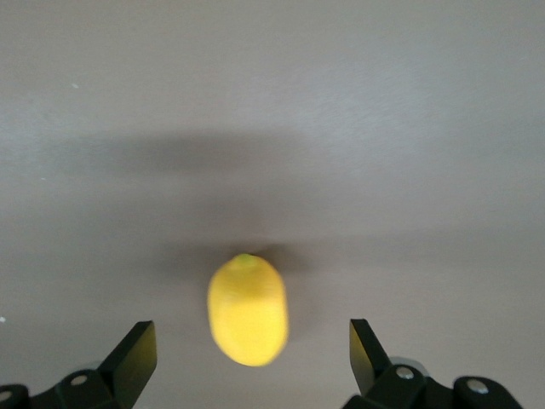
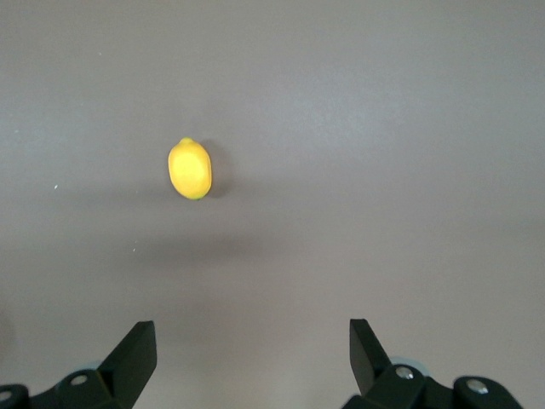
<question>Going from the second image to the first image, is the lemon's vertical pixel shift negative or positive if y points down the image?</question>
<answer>Positive.</answer>
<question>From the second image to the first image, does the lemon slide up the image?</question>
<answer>No.</answer>
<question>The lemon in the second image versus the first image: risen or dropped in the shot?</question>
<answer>Risen.</answer>
